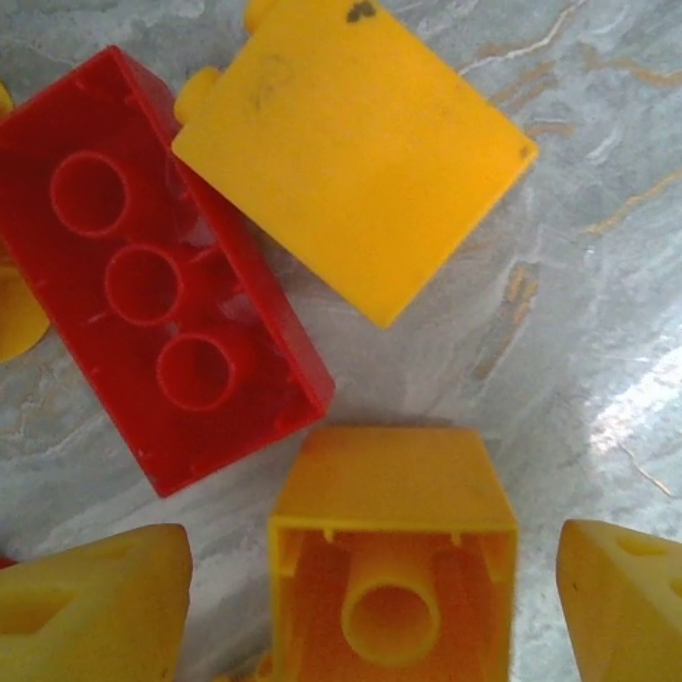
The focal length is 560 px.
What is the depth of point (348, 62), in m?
0.071
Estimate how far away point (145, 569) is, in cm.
7.8
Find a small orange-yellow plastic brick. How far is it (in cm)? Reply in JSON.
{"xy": [392, 551], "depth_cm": 7.7}
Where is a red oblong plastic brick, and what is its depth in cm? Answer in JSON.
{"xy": [149, 315], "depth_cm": 9.1}
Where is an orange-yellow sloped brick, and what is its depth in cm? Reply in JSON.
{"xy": [356, 157], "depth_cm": 7.2}
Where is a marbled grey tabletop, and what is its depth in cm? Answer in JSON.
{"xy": [642, 286], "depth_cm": 10.5}
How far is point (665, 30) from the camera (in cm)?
9.7
